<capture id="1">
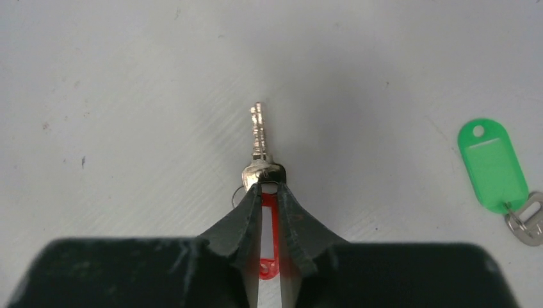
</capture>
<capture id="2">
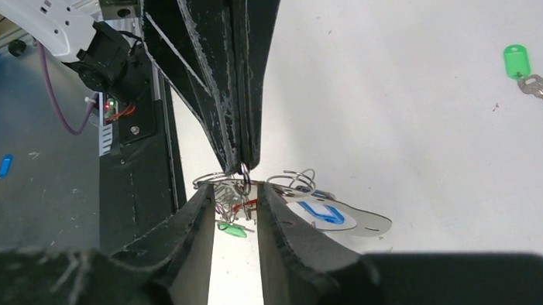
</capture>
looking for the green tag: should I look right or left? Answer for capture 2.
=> Right
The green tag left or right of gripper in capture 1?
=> Right
